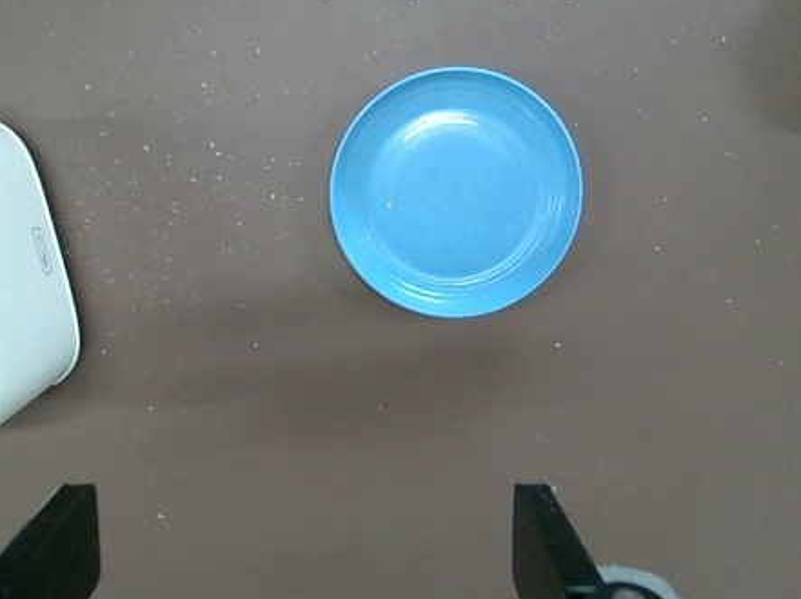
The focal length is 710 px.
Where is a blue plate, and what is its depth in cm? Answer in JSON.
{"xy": [458, 193], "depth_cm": 56.7}
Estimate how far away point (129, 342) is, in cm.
59.9
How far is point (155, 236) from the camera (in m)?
0.585
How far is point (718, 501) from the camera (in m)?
0.610
